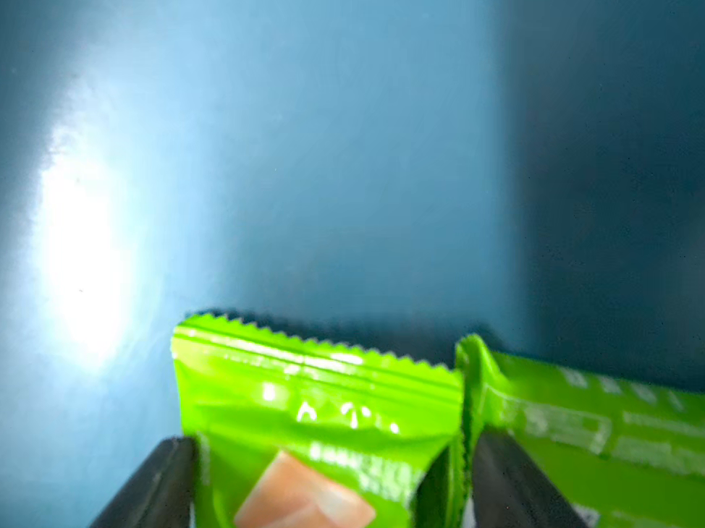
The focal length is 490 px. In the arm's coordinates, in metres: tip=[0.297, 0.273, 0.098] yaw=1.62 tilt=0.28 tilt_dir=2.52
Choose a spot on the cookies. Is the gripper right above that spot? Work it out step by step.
Cookies: pixel (305, 484)
Spot straight below the gripper: (325, 471)
Gap right in the picture ≈ -0.005 m
Gap up in the picture ≈ 0.004 m
Picture right, in the arm's axes = (cos(yaw), sin(yaw)) = (cos(1.62), sin(1.62)) = (-0.049, 0.999)
Picture up, in the arm's axes = (-sin(yaw), cos(yaw)) = (-0.999, -0.049)
Move = gap right × picture right + gap up × picture up = -0.005 × (-0.049, 0.999) + 0.004 × (-0.999, -0.049) = (-0.004, -0.005) m
New position = tip + move = (0.297, 0.273) + (-0.004, -0.005) = (0.293, 0.268) m
Length of the move = √((-0.004)² + (-0.005)²) = 0.006 m
Lined up (within 0.02 m)? 0.006 < 0.02, so yes
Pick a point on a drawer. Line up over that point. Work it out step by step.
Drawer: pixel (263, 64)
Spot straight below the gripper: (325, 471)
Gap right in the picture ≈ -0.009 m
Gap up in the picture ≈ 0.073 m
Picture right, in the arm's axes = (cos(yaw), sin(yaw)) = (cos(1.62), sin(1.62)) = (-0.049, 0.999)
Picture up, in the arm's axes = (-sin(yaw), cos(yaw)) = (-0.999, -0.049)
Move = gap right × picture right + gap up × picture up = -0.009 × (-0.049, 0.999) + 0.073 × (-0.999, -0.049) = (-0.072, -0.013) m
New position = tip + move = (0.297, 0.273) + (-0.072, -0.013) = (0.225, 0.260) m
Length of the move = √((-0.072)² + (-0.013)²) = 0.073 m
Lined up to begin with (within 0.02 m)? 0.073 ≥ 0.02, so no
